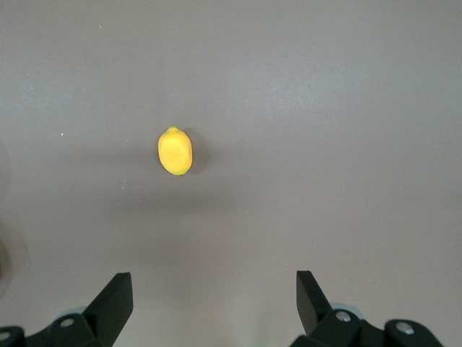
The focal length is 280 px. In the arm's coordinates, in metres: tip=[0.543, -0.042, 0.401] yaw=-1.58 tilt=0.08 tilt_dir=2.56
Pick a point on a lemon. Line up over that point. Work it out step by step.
Lemon: pixel (175, 147)
Spot straight below the gripper: (234, 167)
Error right in the picture ≈ -0.103 m
Error up in the picture ≈ 0.045 m
Picture right, in the arm's axes = (cos(yaw), sin(yaw)) = (cos(-1.58), sin(-1.58)) = (-0.009, -1.000)
Picture up, in the arm's axes = (-sin(yaw), cos(yaw)) = (1.000, -0.009)
Move = error right · picture right + error up · picture up = -0.103 · (-0.009, -1.000) + 0.045 · (1.000, -0.009) = (0.046, 0.103) m
Target = tip + move = (0.543, -0.042) + (0.046, 0.103) = (0.589, 0.061) m
Distance to move = √(0.046² + 0.103²) = 0.113 m
Already lined up (within 0.02 m)? 0.113 ≥ 0.02, so no
